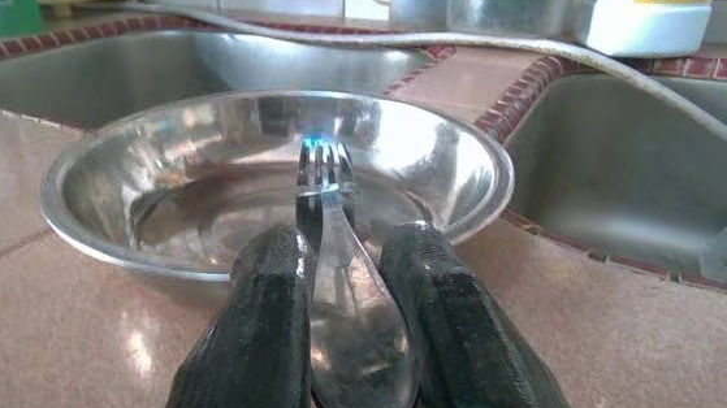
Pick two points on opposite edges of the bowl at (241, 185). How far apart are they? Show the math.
Physical size ≈ 15.1 cm
Opposite edges: (45, 216), (500, 145)
Size in pixels = √((500 - 45)² + (216 - 145)²) = 461 px
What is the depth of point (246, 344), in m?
0.066
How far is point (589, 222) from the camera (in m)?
0.450
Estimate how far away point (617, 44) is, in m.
0.395
